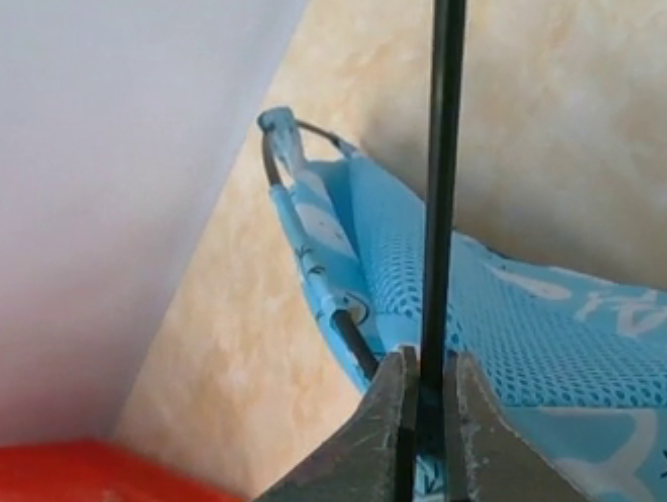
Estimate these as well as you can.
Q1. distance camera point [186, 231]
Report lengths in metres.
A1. 0.662 m

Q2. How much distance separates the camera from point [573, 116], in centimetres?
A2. 38.5 cm

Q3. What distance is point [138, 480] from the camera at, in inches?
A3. 25.8 in

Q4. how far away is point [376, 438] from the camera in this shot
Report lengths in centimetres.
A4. 10.0 cm

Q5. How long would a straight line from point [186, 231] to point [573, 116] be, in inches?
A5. 14.4 in

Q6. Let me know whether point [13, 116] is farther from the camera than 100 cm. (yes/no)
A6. no

